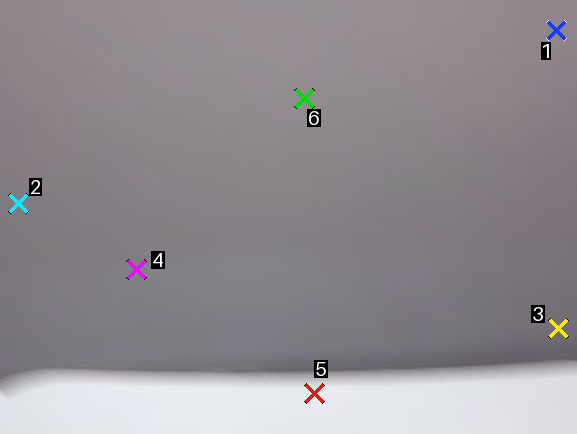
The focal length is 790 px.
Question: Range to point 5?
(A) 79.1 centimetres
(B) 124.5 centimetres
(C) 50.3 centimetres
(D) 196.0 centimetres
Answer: C

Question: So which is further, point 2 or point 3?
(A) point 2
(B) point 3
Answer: B

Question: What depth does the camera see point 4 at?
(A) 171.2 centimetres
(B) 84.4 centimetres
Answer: B

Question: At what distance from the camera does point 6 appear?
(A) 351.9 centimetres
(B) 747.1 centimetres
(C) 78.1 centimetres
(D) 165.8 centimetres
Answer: C

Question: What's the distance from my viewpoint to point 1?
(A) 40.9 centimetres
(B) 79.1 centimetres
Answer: B

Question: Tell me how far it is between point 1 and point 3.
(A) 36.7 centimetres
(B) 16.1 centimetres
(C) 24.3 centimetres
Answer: A

